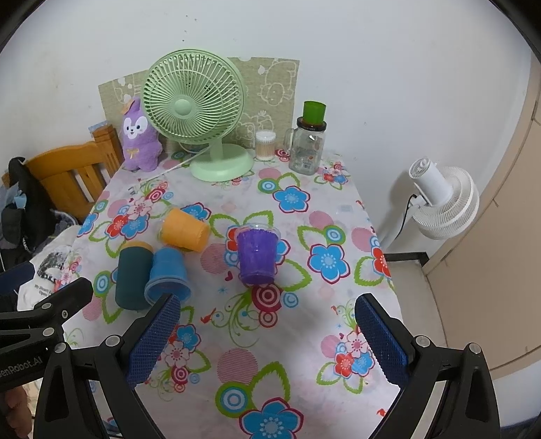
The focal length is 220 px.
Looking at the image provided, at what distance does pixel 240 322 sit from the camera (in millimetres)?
297

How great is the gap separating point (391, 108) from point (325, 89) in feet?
0.760

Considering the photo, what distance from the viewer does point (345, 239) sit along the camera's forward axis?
0.417 metres

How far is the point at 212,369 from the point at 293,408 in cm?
12.7

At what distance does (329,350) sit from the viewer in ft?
0.888

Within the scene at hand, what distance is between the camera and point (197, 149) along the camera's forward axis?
0.632m

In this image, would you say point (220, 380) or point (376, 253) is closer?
point (220, 380)

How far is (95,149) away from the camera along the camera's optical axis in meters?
0.517

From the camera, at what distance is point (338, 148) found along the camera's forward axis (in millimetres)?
663

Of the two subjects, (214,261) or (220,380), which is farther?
(214,261)

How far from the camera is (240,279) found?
0.346 metres

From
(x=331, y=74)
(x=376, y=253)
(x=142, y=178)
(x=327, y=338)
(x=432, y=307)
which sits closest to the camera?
(x=327, y=338)

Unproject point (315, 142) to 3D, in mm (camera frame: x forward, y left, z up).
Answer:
(489, -107, 188)

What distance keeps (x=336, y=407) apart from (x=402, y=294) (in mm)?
1153

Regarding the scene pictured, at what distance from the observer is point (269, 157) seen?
1.954 ft

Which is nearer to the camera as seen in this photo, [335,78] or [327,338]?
[327,338]

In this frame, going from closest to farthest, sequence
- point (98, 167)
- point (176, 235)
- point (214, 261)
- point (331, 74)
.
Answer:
point (176, 235)
point (214, 261)
point (331, 74)
point (98, 167)

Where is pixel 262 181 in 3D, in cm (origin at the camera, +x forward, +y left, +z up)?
(52.8, 2.0, 9.4)

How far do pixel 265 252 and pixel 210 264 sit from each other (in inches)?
4.38

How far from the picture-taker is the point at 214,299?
1.046 ft

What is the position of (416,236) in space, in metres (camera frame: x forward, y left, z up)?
(1.076, -0.881, -0.087)

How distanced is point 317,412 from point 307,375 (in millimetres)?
63

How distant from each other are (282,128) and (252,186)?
9.04 inches
